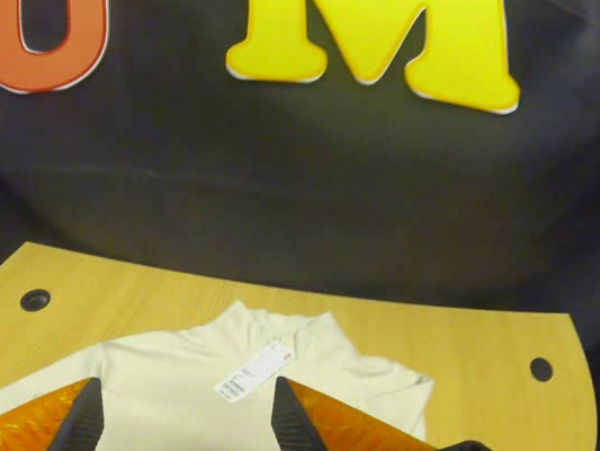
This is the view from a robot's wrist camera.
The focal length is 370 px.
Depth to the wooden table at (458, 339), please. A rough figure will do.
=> I'd say 563 millimeters.
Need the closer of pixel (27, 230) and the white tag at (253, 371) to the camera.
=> The white tag at (253, 371) sits closer.
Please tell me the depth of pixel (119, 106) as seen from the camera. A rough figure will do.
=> 479 millimeters, roughly.
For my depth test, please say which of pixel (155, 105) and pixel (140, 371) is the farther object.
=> My answer is pixel (155, 105).
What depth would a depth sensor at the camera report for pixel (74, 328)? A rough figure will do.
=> Roughly 455 millimeters from the viewpoint.
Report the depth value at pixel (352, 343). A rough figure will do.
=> Roughly 534 millimeters from the viewpoint.
